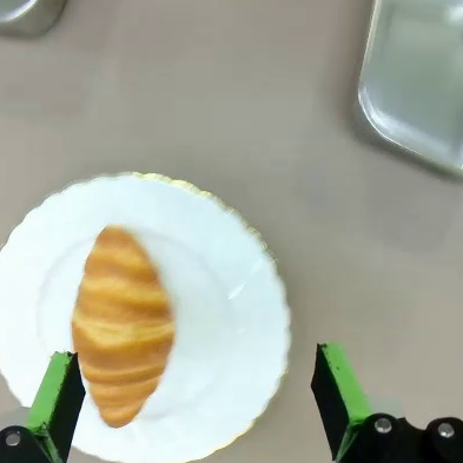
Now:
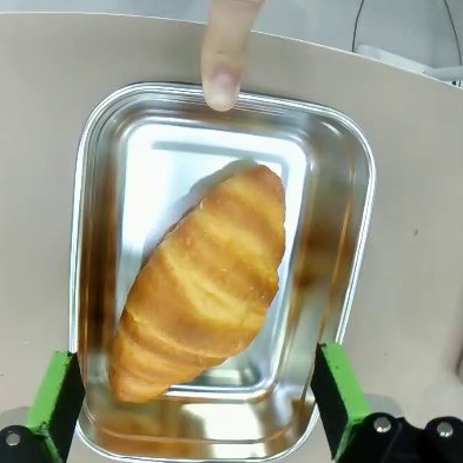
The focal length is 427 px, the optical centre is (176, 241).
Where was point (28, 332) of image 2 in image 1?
[294, 62]
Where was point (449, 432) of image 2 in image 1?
on the gripper
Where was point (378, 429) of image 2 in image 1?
on the gripper
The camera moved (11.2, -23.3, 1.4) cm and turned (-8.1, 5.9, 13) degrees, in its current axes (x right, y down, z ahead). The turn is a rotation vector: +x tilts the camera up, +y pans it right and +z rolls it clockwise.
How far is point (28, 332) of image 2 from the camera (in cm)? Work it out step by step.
In image 1: (294, 62)
Lens distortion: too large to triangulate
Depth ≈ 24.6 cm
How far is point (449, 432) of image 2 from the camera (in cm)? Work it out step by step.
In image 1: it moves with the camera, so can't triangulate
Depth ≈ 8.0 cm
